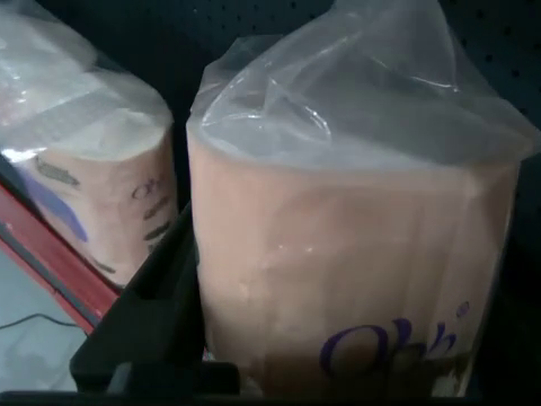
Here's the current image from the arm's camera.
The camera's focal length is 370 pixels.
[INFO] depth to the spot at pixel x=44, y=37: 247 millimetres
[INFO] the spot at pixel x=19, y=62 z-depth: 220 millimetres
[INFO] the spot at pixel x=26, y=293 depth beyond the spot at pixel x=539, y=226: 850 millimetres
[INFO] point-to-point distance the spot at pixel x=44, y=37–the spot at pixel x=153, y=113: 90 millimetres
